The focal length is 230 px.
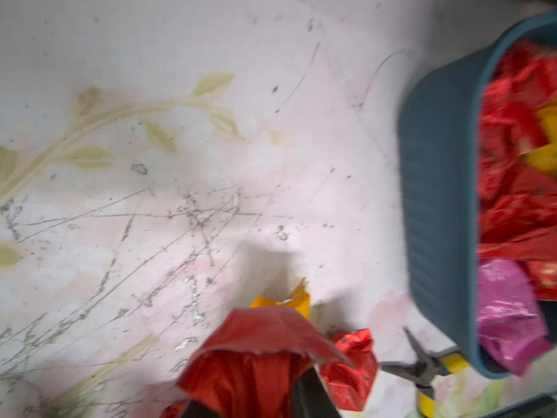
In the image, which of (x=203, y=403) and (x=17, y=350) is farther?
(x=17, y=350)

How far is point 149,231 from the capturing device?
0.154 m

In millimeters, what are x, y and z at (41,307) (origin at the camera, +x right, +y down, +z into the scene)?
(-155, 61, 141)

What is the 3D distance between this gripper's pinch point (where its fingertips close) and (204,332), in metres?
0.112

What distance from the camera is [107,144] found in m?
0.135

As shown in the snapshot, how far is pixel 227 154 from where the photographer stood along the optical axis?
0.162 meters

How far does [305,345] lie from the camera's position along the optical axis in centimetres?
7.3

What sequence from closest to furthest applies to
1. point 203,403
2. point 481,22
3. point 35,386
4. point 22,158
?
point 203,403
point 22,158
point 35,386
point 481,22

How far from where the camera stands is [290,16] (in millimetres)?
157

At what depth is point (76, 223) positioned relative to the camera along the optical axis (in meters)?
0.138

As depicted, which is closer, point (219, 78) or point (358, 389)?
point (219, 78)

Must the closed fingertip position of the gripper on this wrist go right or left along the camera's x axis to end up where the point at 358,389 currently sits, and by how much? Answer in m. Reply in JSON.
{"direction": "right", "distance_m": 0.069}

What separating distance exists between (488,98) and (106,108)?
0.240 meters

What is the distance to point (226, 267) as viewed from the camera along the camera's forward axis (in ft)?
0.588

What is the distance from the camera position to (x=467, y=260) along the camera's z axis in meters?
0.167

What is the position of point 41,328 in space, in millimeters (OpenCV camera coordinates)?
(-158, 74, 144)

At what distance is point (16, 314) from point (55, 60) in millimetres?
149

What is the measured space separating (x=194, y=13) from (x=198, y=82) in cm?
3.7

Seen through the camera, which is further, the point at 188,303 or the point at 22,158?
the point at 188,303

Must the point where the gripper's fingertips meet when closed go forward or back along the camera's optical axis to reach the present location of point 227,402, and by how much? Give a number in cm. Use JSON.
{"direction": "back", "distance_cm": 3.5}

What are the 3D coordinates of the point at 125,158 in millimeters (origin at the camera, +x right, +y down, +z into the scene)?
(-98, -30, 140)

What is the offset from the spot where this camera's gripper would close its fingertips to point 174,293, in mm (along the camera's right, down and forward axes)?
(-69, 10, 74)

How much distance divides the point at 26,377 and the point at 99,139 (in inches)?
6.30

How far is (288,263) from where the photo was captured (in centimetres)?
19.8

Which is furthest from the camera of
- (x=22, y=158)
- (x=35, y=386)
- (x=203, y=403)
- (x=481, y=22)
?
(x=481, y=22)

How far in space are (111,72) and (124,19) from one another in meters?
0.029

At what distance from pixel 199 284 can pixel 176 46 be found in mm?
152
